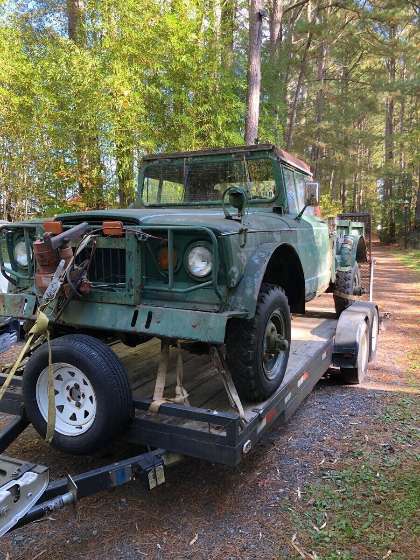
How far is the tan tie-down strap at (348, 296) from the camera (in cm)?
592.2
